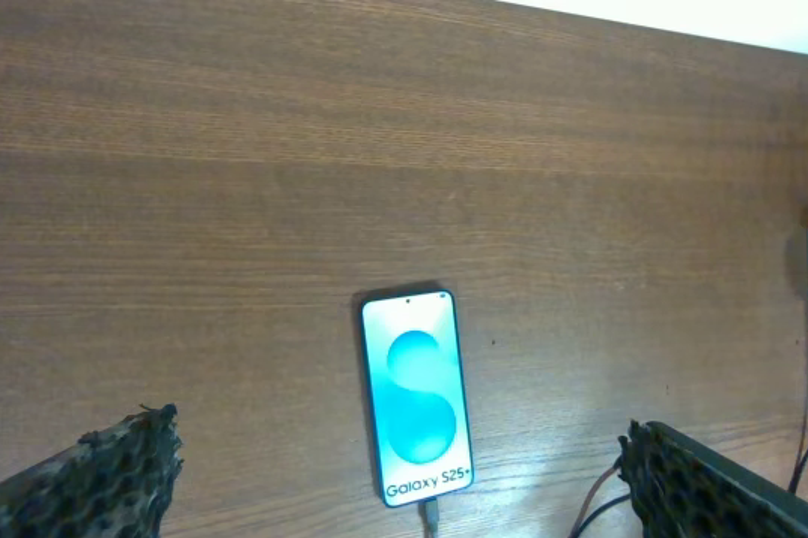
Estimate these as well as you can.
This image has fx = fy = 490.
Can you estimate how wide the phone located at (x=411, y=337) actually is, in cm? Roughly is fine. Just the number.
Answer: 7
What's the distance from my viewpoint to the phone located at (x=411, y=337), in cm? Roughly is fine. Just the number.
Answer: 37
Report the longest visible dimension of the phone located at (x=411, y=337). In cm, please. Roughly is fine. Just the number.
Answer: 16
